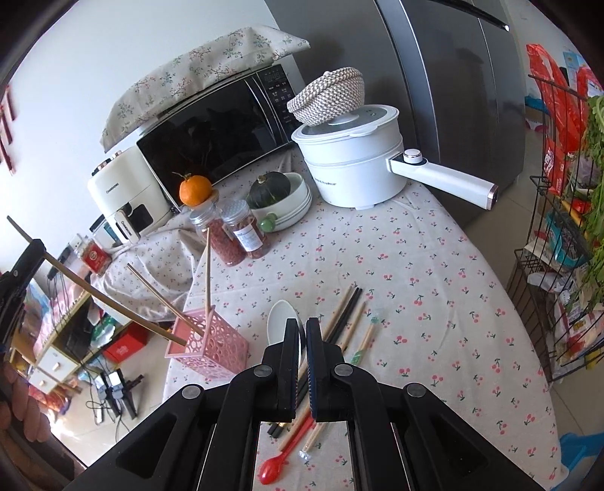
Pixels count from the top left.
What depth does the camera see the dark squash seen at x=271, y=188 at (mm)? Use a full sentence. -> The distance from the camera to the dark squash seen at x=271, y=188 is 488 mm.
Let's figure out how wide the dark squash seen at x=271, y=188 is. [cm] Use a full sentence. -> The dark squash seen at x=271, y=188 has a width of 10.1 cm.
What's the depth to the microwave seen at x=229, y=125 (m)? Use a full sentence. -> The microwave seen at x=229, y=125 is at a depth of 0.519 m.
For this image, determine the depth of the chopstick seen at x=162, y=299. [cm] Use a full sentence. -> The chopstick seen at x=162, y=299 is at a depth of 29.6 cm.
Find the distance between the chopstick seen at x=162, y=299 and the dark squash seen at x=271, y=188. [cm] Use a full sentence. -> The segment joining the chopstick seen at x=162, y=299 and the dark squash seen at x=271, y=188 has a length of 32.3 cm.
